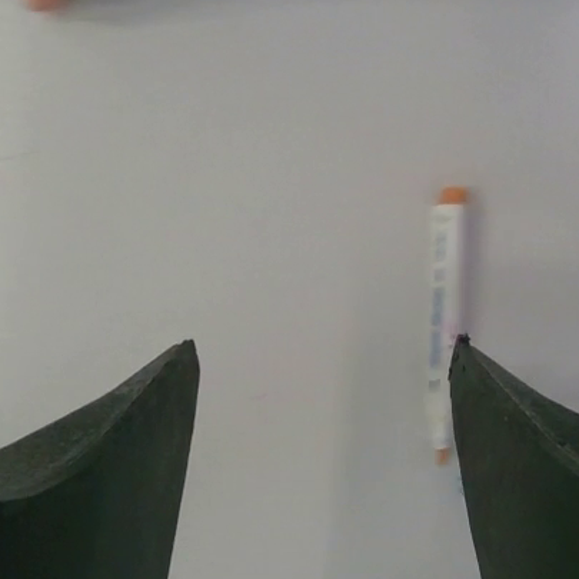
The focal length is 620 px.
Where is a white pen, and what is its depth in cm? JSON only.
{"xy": [445, 276], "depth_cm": 25.1}
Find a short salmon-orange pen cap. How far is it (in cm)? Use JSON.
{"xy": [453, 195], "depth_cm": 24.7}
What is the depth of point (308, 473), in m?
0.251
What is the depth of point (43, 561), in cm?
6.6
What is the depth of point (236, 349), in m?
0.242
